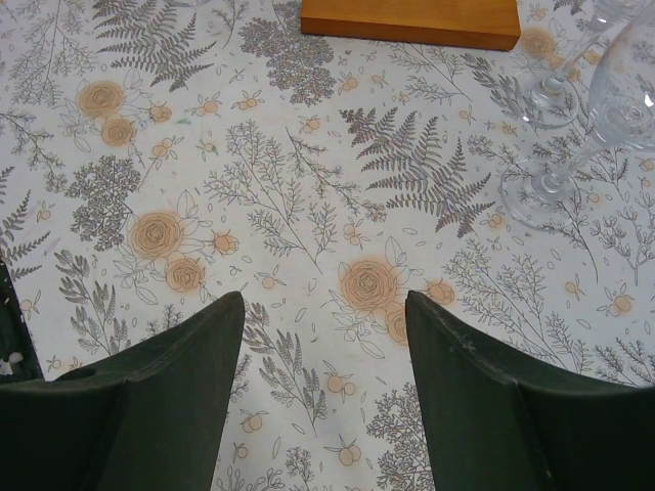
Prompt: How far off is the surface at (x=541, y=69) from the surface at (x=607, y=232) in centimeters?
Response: Approx. 17.3 centimetres

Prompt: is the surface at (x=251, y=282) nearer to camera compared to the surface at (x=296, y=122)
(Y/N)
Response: Y

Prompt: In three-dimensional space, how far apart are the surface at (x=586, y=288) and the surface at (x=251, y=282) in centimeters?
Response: Approx. 26.6 centimetres

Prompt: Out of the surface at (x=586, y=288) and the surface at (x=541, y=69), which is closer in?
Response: The surface at (x=586, y=288)

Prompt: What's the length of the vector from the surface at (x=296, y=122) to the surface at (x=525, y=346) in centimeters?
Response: Approx. 26.4 centimetres

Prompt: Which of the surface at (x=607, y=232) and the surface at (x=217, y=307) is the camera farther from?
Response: The surface at (x=607, y=232)

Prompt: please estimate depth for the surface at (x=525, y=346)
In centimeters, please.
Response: Approx. 30.1 centimetres

